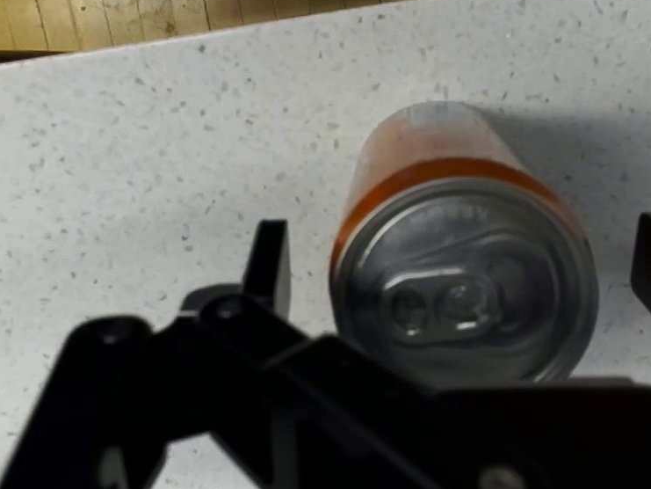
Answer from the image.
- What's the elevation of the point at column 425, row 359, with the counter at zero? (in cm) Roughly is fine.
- 10 centimeters
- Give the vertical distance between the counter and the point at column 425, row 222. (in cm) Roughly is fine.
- 10 centimeters
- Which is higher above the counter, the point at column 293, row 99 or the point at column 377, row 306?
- the point at column 377, row 306
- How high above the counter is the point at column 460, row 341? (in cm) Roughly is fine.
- 10 centimeters
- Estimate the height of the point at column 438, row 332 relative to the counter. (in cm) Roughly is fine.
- 10 centimeters
